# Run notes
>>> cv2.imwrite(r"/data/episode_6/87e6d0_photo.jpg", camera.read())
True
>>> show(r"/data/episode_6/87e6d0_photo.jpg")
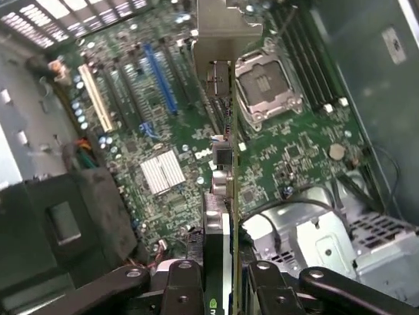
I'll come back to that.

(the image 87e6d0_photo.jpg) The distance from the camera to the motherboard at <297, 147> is 38.1cm.
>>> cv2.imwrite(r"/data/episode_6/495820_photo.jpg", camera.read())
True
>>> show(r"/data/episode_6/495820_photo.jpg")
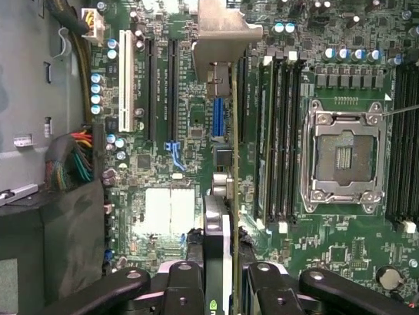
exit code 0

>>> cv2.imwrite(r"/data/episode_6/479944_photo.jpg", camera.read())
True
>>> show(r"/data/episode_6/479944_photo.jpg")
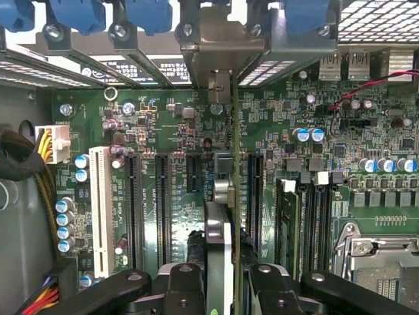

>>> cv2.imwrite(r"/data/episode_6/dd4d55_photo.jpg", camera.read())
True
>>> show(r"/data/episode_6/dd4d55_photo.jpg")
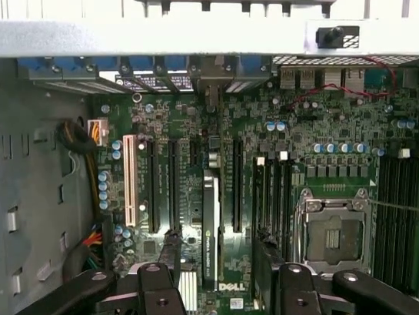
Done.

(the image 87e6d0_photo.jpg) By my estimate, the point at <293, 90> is 37.6cm from the camera.
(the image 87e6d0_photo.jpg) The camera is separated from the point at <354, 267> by 30.5cm.
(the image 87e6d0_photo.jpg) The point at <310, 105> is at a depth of 37.9cm.
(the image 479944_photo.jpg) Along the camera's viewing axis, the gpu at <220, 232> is 13.6cm out.
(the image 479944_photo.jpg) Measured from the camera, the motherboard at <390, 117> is 20.3cm away.
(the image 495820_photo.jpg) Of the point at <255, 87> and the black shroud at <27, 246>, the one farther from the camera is the point at <255, 87>.
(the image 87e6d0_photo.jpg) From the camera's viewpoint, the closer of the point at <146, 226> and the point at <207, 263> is the point at <207, 263>.
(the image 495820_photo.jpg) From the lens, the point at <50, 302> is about 17.3cm away.
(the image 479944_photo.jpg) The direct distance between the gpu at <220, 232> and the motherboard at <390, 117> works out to 14.7cm.
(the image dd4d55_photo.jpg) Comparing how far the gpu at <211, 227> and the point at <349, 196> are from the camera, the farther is the point at <349, 196>.
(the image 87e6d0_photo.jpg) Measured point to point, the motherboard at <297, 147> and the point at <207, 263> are 28.0cm apart.
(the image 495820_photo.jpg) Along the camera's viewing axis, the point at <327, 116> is 27.1cm out.
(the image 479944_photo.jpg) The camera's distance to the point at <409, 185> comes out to 20.8cm.
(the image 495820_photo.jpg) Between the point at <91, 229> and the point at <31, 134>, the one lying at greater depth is the point at <91, 229>.
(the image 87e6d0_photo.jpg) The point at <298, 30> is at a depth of 37.7cm.
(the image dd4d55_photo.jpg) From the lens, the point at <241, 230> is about 29.8cm away.
